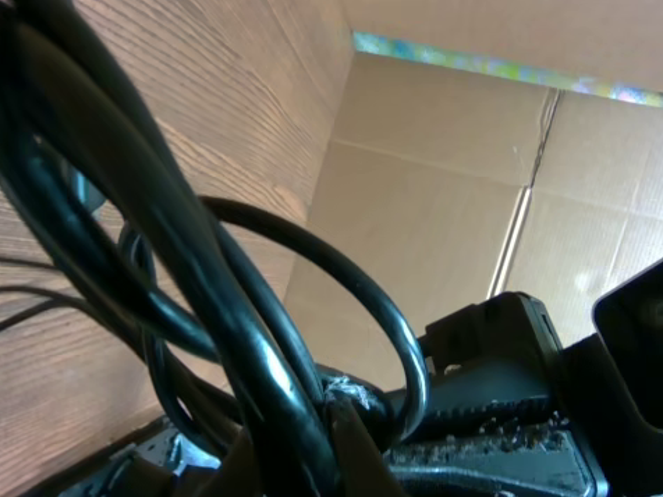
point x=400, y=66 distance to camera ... 1034 mm
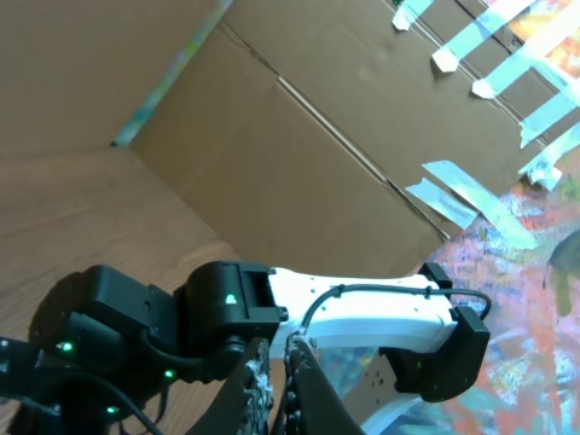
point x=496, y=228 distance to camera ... 1002 mm
